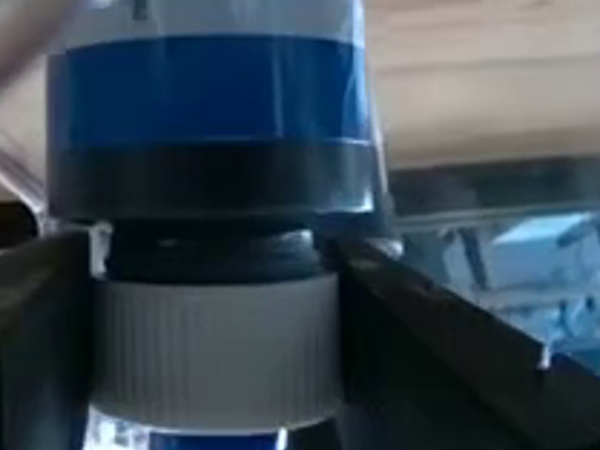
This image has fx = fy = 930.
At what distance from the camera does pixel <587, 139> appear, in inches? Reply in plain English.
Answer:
The distance from the camera to pixel <587, 139> is 15.2 inches.
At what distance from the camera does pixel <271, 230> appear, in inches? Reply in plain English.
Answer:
The distance from the camera to pixel <271, 230> is 3.9 inches.
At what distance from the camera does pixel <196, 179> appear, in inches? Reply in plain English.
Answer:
The distance from the camera to pixel <196, 179> is 3.7 inches.
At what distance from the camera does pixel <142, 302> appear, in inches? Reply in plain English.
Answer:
The distance from the camera to pixel <142, 302> is 3.7 inches.
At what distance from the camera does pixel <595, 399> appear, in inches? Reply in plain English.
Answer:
The distance from the camera to pixel <595, 399> is 2.9 inches.
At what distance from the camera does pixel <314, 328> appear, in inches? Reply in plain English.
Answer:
The distance from the camera to pixel <314, 328> is 3.8 inches.
